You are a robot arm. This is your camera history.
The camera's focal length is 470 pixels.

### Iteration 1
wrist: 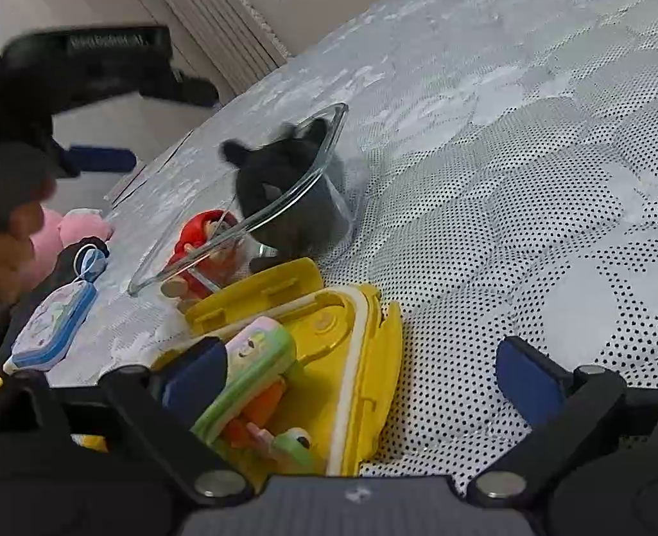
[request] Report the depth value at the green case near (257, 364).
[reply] 16.8 cm
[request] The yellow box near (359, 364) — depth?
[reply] 19.3 cm
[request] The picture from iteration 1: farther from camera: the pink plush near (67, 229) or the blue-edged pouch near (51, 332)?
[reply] the pink plush

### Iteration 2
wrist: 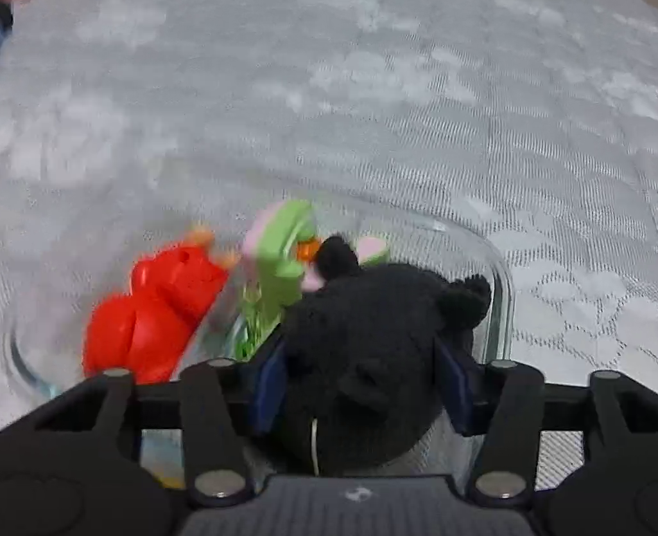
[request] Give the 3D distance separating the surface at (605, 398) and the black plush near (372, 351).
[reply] 6.6 cm
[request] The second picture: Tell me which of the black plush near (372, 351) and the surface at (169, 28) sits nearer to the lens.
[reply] the black plush near (372, 351)
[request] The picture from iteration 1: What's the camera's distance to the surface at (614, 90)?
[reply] 22.6 cm
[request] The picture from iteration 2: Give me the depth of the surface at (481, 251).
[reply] 27.1 cm
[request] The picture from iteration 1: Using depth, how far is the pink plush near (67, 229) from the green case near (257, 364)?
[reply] 95.3 cm
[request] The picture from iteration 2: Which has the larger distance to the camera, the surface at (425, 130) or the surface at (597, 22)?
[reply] the surface at (597, 22)
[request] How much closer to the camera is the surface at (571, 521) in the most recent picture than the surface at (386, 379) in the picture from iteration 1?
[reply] 11.9 cm
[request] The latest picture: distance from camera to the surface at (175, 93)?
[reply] 36.8 cm
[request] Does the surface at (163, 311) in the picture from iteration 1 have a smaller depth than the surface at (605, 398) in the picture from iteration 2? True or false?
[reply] false
